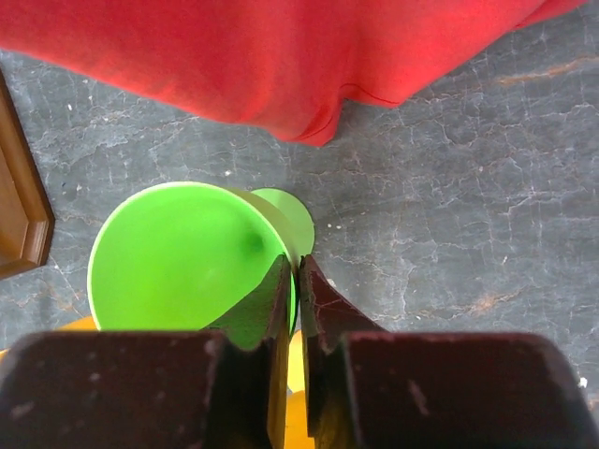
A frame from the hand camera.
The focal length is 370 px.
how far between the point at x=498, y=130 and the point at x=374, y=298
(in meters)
About 0.158m.
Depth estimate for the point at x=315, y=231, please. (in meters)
About 0.295m.
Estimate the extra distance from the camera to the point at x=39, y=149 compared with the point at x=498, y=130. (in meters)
About 0.052m.
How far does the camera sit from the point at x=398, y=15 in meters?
About 0.155m.
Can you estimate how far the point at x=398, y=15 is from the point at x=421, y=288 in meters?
About 0.201m.
